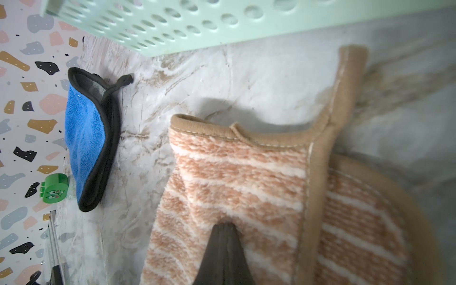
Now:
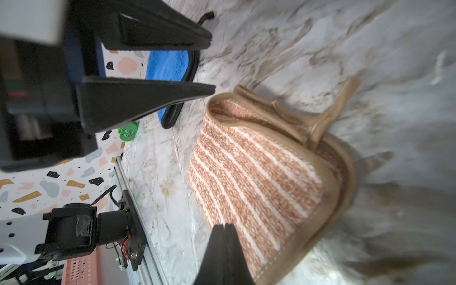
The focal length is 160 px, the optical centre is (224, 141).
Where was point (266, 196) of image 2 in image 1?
out of view
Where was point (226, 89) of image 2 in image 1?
[145, 186]
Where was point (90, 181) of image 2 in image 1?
[11, 251]
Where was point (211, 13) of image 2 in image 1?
[130, 76]
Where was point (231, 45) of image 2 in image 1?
[149, 129]
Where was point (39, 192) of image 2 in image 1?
out of view
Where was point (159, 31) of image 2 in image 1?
moved
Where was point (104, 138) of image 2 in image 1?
[29, 194]
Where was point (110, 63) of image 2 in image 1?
[28, 103]
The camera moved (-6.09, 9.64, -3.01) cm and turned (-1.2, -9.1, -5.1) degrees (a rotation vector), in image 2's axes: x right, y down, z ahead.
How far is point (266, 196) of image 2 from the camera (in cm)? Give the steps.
In image 1: out of view, so can't triangulate
Depth by eye ~ 13.7 cm
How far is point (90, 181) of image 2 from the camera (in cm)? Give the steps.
In image 1: (11, 251)
Lens distortion: small, but non-square pixels can throw off triangulation
Depth by eye ~ 58.4 cm
